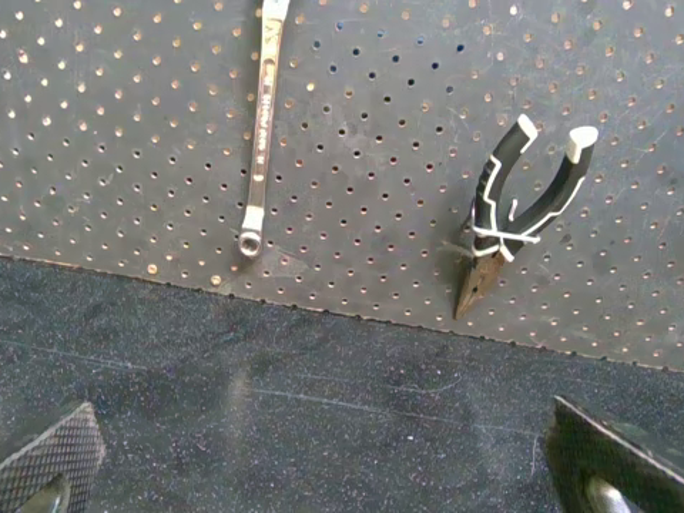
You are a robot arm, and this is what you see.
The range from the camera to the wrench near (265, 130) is 31 cm.
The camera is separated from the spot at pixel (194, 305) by 35 cm.
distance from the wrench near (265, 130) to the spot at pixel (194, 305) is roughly 14 cm
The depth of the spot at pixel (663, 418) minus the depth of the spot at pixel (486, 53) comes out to 5 cm.
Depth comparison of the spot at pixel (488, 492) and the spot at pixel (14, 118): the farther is the spot at pixel (14, 118).
